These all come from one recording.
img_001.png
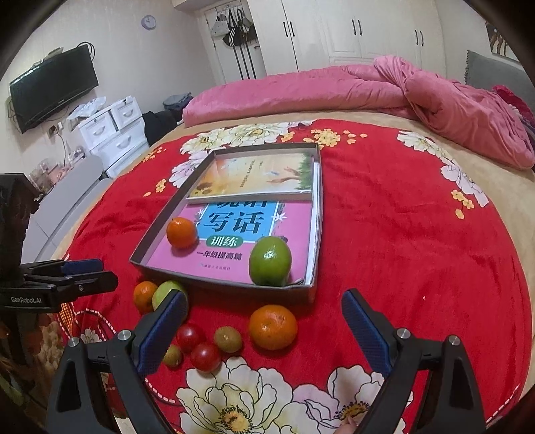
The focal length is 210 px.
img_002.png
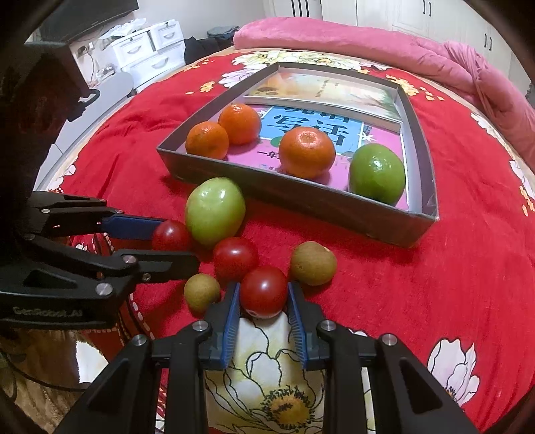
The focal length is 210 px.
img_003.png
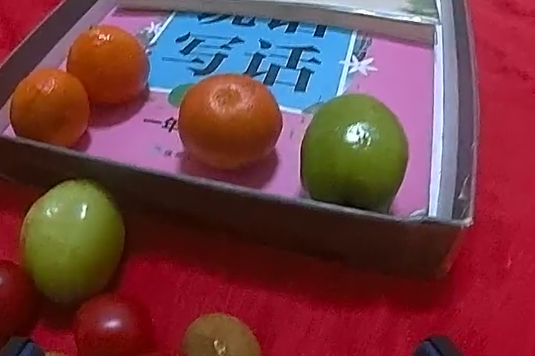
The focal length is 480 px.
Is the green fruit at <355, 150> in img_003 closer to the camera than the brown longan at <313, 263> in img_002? No.
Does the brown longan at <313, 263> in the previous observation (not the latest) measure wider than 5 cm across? No.
